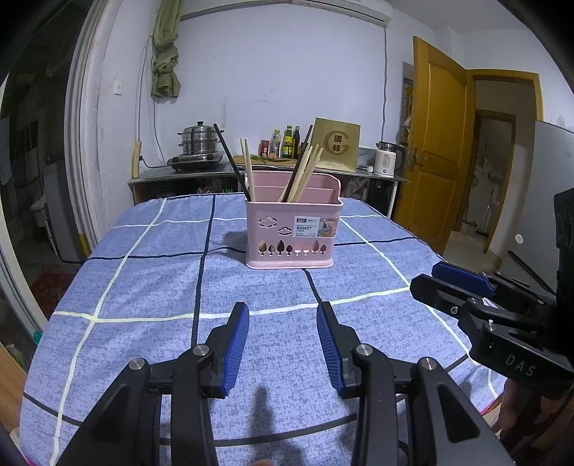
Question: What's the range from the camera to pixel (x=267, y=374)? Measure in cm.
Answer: about 19.3 centimeters

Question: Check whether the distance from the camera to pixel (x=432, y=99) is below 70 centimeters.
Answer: no

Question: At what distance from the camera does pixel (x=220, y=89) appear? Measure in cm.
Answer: about 127.2 centimeters

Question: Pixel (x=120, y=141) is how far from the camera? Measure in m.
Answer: about 0.865 meters

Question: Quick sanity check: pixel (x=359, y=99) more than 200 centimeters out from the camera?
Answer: no

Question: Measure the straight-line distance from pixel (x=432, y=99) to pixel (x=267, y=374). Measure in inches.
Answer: about 75.4 inches

